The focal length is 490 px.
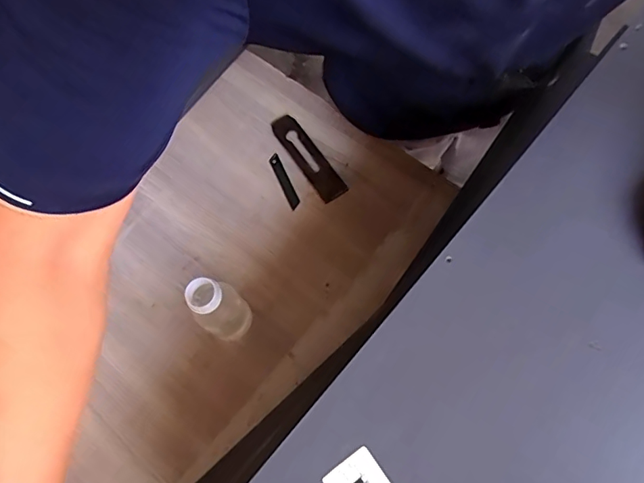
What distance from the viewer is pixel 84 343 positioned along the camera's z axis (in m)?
0.308

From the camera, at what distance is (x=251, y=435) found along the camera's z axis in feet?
1.771

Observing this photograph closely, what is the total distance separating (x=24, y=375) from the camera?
0.276 m

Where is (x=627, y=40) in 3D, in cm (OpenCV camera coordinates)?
(29.9, -19.6, 48.2)

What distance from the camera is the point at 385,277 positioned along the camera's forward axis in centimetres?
69.8

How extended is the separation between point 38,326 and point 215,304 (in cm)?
27.4

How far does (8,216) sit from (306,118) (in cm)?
60.4

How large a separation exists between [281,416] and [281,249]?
255 mm

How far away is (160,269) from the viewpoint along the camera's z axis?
2.348 ft

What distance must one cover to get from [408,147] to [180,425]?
1.714 ft

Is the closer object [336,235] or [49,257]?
[49,257]

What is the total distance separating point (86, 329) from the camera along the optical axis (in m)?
0.308

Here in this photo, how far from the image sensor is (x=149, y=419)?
0.639m

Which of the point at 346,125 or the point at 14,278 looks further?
the point at 346,125

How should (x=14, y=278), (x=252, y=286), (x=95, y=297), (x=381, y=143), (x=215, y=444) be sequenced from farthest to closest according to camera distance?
(x=381, y=143) > (x=252, y=286) > (x=215, y=444) > (x=95, y=297) > (x=14, y=278)

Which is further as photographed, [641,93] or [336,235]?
[336,235]

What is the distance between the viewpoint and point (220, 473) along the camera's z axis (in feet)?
1.705

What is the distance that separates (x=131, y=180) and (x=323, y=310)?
17.82 inches

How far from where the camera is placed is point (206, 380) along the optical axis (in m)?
0.661

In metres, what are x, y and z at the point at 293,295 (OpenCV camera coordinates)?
(-0.039, 0.077, 0.693)

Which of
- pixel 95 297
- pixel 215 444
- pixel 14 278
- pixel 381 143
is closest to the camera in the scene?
pixel 14 278

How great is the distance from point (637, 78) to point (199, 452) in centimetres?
64.8

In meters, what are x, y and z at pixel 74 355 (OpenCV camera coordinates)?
(-0.152, 0.070, 0.302)
